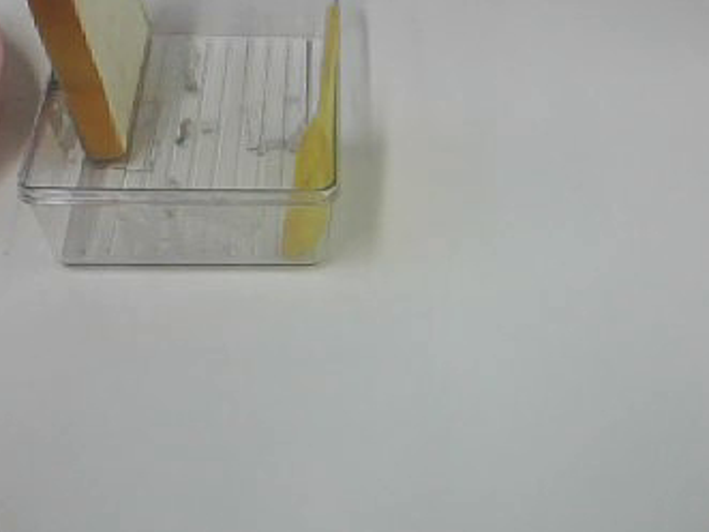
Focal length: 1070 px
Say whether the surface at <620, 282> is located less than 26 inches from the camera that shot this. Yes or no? Yes.
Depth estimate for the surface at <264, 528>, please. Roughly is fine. The depth is 38 centimeters.
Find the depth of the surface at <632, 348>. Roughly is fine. Its depth is about 44 centimeters.
